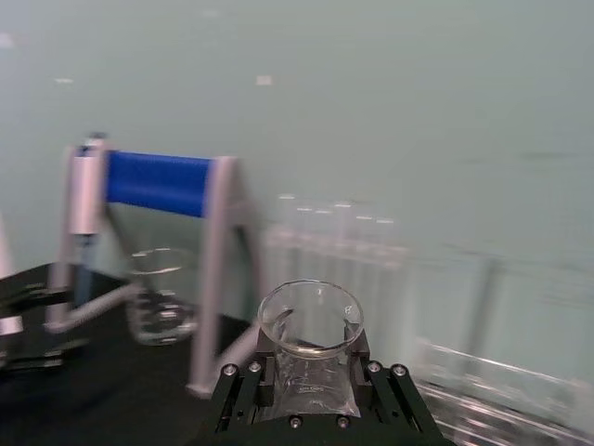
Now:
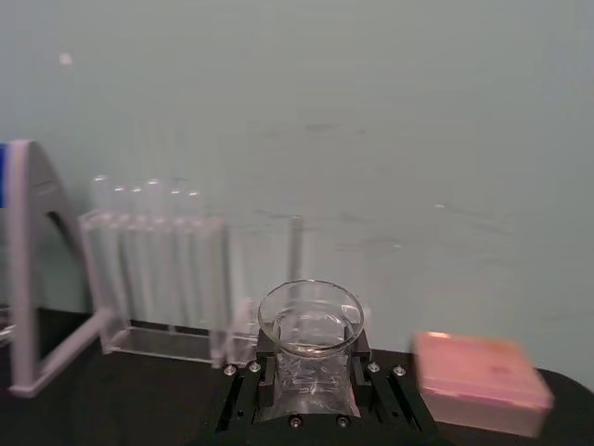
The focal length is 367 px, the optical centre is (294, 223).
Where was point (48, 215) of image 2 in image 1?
[236, 228]
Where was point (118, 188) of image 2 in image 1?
[300, 208]
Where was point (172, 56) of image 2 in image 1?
[372, 75]
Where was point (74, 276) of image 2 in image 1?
[240, 284]
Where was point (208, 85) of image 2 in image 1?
[408, 106]
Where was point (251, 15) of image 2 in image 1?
[473, 28]
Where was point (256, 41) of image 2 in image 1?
[474, 57]
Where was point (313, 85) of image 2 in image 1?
[542, 105]
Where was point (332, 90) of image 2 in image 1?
[569, 112]
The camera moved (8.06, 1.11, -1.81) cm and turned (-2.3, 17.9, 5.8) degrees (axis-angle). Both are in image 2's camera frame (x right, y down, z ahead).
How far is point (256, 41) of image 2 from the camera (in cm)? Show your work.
In image 1: (474, 57)
Lens distortion: small
With the camera's turn undone = (474, 57) rotated by (2.3, -17.9, -5.8) degrees = (333, 44)
Shift in x = 333 - 256 = 77 px
Pixels from centre = 333 - 294 = 39 px
Depth = (focal length * move right - pixels from centre * move ahead) / shift = (367 * 8.06 - 39 * (-1.81)) / 77 = (2958.02 - (-70.59)) / 77 = 3028.61 / 77 = 39.3 cm
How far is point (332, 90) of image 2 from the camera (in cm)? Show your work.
In image 1: (569, 112)
Lens distortion: small
With the camera's turn undone = (569, 112) rotated by (2.3, -17.9, -5.8) degrees = (412, 96)
Shift in x = 412 - 332 = 80 px
Pixels from centre = 412 - 294 = 118 px
Depth = (focal length * move right - pixels from centre * move ahead) / shift = (367 * 8.06 - 118 * (-1.81)) / 80 = (2958.02 - (-213.58)) / 80 = 3171.6 / 80 = 39.6 cm
